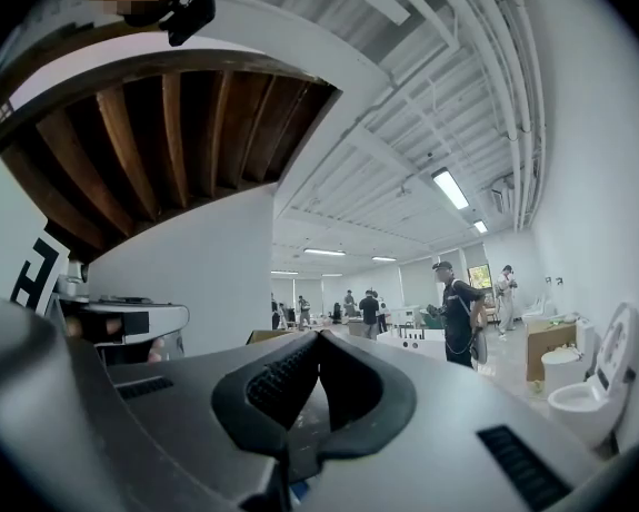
The depth at point (x=296, y=195) is 2.05 m.
Comparing how far point (x=291, y=168) and point (x=345, y=178) are from the camera, the farther is point (x=345, y=178).
Looking through the camera, point (x=349, y=202) is about 2.63 m away.
From the viewpoint of this photo, point (x=205, y=139) is 0.85 m away.
For point (x=253, y=205) versus point (x=336, y=279), closer to the camera is point (x=253, y=205).
The distance from point (x=349, y=202) to point (x=336, y=279) is 2.93 m.
Going straight from point (x=296, y=195) to point (x=291, y=168) covers 0.49 m.
